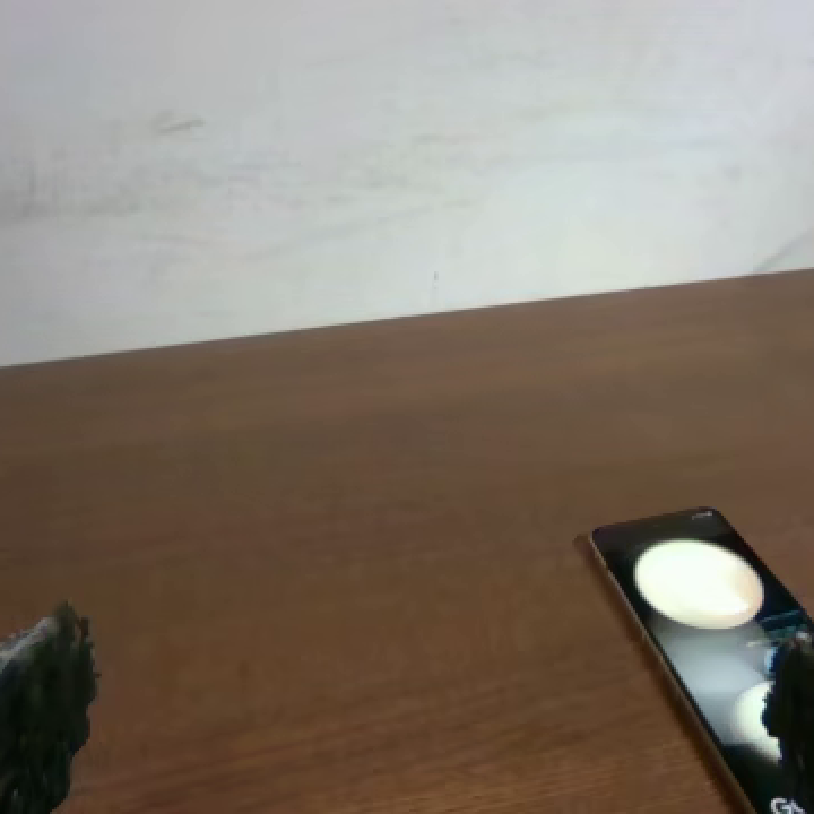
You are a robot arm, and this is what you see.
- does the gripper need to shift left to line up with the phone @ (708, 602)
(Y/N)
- N
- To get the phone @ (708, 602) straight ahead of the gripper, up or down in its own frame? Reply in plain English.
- To aim directly at the phone @ (708, 602), the end effector must shift, in its own frame, down.
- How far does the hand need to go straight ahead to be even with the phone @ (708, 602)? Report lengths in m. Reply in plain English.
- Along where the gripper points, the separation between its tips and the phone @ (708, 602) is 0.182 m.
